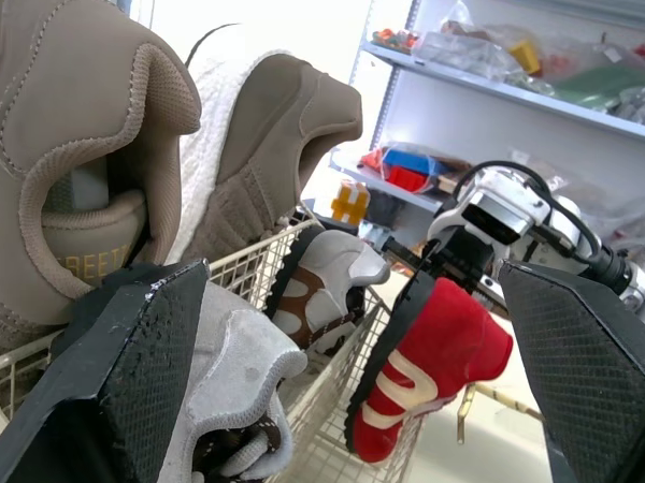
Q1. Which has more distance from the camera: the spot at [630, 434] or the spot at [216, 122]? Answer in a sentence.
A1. The spot at [216, 122], it's more distant.

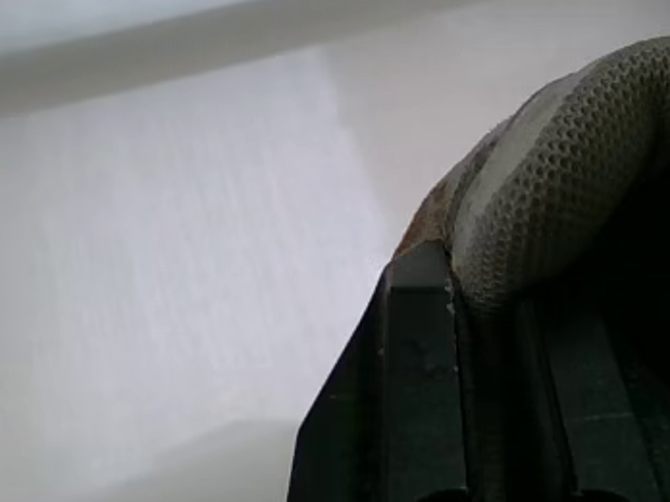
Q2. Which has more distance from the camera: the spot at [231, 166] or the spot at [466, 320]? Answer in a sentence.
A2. The spot at [231, 166], it's more distant.

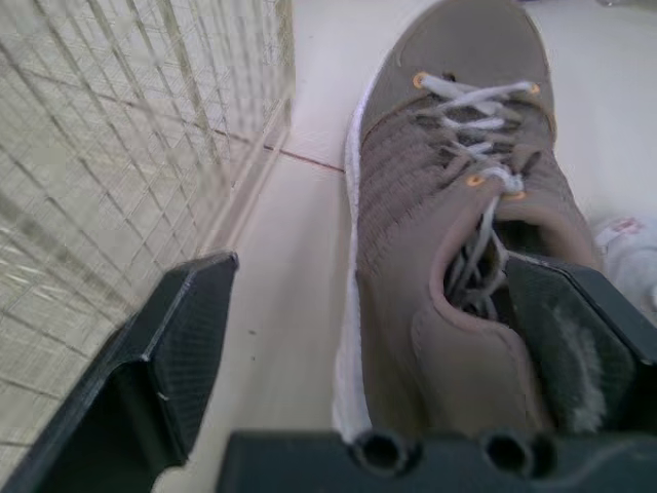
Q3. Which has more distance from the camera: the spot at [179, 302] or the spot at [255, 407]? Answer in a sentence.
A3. The spot at [255, 407], it's more distant.

